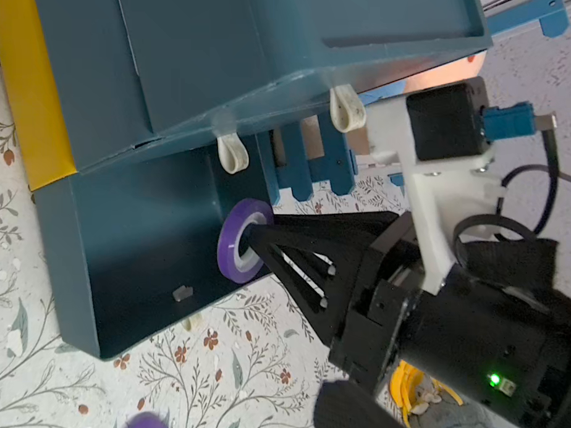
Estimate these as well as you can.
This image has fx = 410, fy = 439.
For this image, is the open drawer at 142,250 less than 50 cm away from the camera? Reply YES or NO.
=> YES
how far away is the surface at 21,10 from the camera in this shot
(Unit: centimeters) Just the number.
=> 20.5
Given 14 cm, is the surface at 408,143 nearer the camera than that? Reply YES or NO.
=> NO
